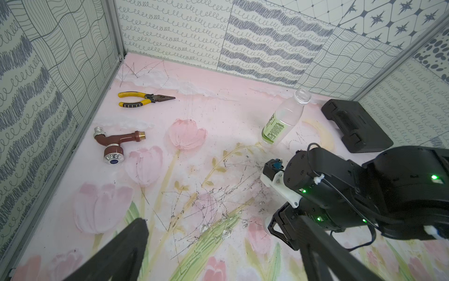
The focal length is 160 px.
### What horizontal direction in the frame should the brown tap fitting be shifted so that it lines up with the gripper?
right

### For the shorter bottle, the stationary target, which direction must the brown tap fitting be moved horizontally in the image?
right

